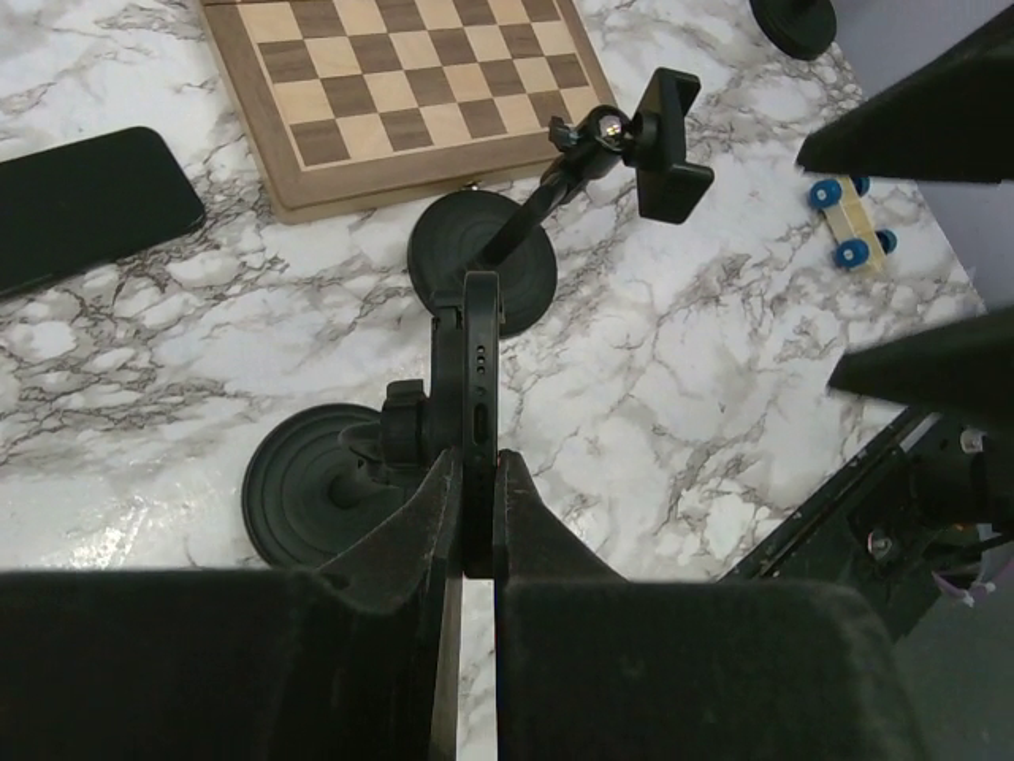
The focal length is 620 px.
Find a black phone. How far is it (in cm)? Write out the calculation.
Pixel: (92, 202)
Edge pixels: (72, 144), (105, 262)
Size in pixels = √((105 − 72)² + (262 − 144)²) = 123 px
Physical size ≈ 7.4 cm
Depth = focal length × physical size ÷ size in pixels = 620 × 7.4 ÷ 123 = 37.3 cm
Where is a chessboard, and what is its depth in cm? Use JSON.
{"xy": [374, 103], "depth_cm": 42.3}
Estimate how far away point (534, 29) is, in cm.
49.3
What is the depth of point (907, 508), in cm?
56.2
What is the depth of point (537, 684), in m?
0.03
